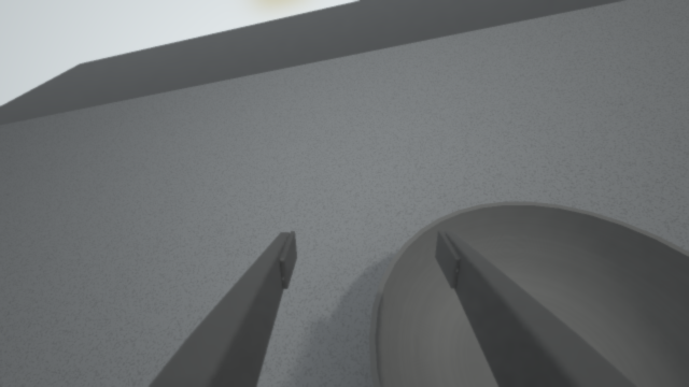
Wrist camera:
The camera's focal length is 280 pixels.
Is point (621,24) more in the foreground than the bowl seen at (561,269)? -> No.
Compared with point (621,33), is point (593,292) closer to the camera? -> Yes.
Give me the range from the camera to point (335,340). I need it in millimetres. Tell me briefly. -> Point (335,340) has a depth from the camera of 181 millimetres.
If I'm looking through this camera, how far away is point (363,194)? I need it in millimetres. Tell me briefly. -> From where the picture was taken, point (363,194) is about 272 millimetres away.
